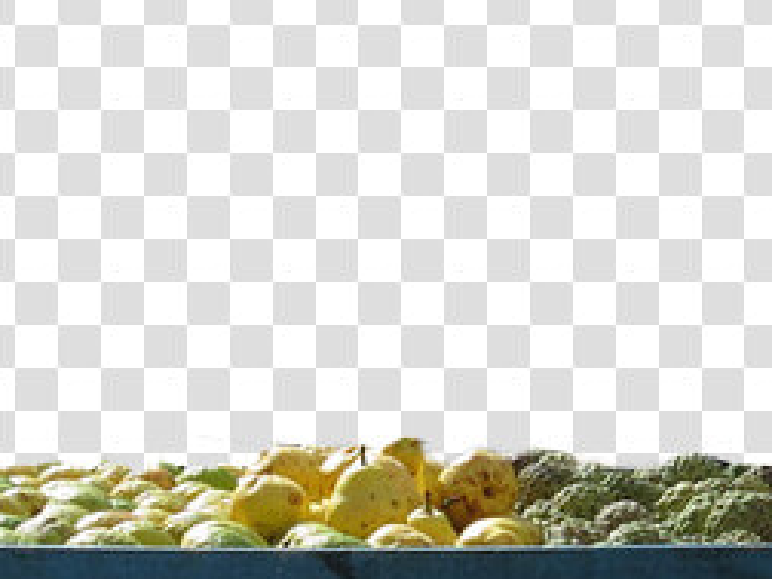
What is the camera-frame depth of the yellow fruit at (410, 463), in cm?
530.5
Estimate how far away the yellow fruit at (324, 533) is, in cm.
449.2
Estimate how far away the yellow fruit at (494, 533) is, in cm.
447.3
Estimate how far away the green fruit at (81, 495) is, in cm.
494.5
